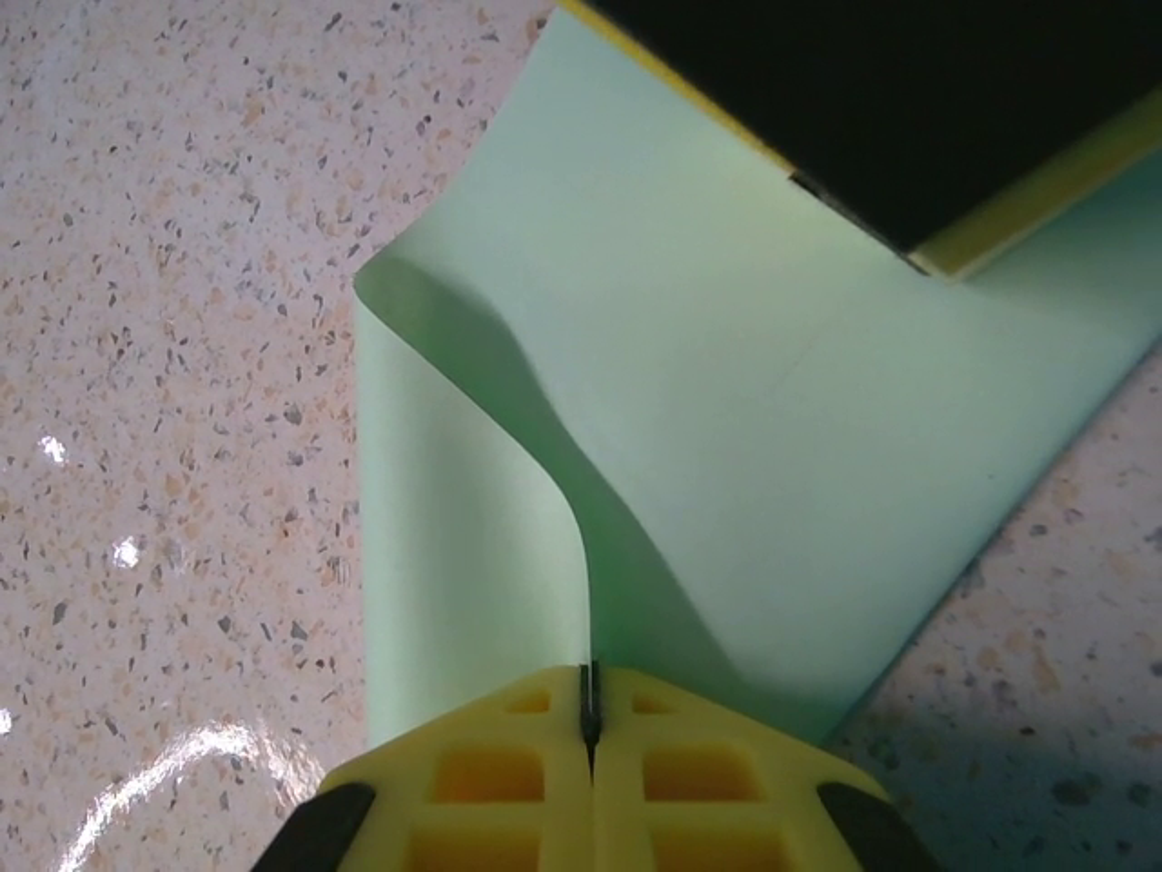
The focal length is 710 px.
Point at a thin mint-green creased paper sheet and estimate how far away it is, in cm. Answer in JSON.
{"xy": [656, 382], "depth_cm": 9.7}
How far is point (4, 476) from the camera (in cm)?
16.2
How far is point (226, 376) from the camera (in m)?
0.136
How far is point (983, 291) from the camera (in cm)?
8.3
